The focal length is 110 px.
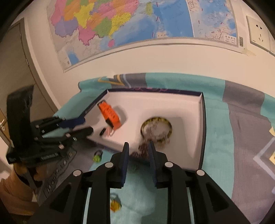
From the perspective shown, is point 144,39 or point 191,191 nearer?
point 191,191

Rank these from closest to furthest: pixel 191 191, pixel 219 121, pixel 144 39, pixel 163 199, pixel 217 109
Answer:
pixel 191 191
pixel 163 199
pixel 219 121
pixel 217 109
pixel 144 39

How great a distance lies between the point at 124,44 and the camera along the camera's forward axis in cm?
29.3

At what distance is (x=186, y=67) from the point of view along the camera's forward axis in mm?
261

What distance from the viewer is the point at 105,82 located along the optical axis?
42.9 centimetres

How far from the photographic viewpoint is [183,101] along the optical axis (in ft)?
0.81

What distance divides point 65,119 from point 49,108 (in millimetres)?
1340

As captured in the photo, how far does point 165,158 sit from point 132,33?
34.7 centimetres

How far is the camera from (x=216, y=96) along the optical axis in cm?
24.3

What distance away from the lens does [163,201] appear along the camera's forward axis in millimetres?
113

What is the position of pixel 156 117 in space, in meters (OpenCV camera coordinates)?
(0.038, -0.003, 0.218)

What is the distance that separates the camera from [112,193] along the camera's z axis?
13.6 centimetres

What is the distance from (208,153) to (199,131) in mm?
51

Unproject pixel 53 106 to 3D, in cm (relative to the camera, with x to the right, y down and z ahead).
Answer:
(-114.4, -17.9, 107.2)

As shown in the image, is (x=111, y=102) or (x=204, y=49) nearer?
(x=204, y=49)

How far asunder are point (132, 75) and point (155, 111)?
0.18 metres

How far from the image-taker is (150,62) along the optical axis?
0.30 meters
